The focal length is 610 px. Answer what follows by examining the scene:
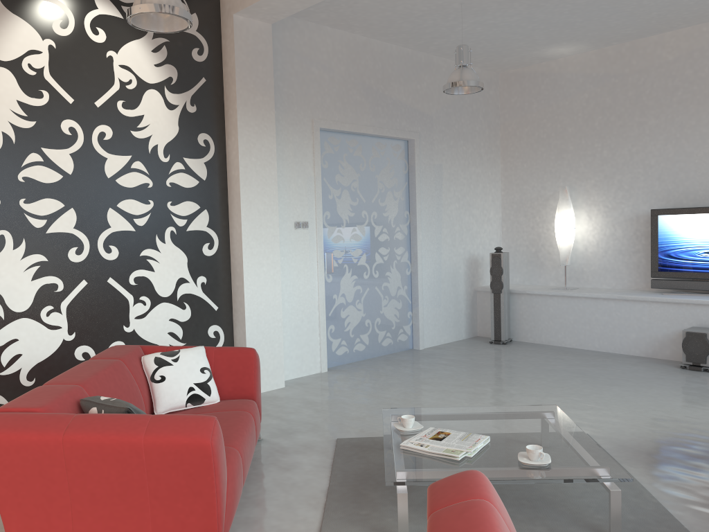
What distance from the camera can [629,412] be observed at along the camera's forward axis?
4.62m

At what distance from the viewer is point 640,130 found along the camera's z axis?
23.0 ft

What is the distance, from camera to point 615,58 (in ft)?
23.5

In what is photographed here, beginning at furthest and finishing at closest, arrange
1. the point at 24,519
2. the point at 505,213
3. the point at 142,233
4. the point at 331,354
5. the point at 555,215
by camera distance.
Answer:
the point at 505,213
the point at 555,215
the point at 331,354
the point at 142,233
the point at 24,519

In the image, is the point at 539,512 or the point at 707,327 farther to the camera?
the point at 707,327

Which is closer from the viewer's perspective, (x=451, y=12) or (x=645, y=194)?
(x=451, y=12)

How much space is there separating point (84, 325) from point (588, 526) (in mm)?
3684

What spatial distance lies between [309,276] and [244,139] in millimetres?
1525

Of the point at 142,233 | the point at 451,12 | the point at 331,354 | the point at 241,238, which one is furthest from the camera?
the point at 331,354

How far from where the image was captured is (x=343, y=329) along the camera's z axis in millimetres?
6577

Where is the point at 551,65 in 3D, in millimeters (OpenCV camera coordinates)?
(2486, -2530, 7750)

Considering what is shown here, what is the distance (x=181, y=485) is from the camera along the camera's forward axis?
7.96 feet

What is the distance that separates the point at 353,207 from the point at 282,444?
3.13 m

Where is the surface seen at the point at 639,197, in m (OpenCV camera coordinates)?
(3.27, -0.79, 7.06)

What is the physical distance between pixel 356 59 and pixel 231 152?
197 centimetres

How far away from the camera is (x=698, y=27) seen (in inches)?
256

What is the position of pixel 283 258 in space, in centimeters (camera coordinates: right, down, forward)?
(-68, -7, 590)

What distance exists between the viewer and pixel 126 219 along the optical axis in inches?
191

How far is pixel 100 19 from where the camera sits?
4.67 m

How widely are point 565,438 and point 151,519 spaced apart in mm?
2084

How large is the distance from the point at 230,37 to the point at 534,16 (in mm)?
3004

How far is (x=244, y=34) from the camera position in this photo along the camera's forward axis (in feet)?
17.5
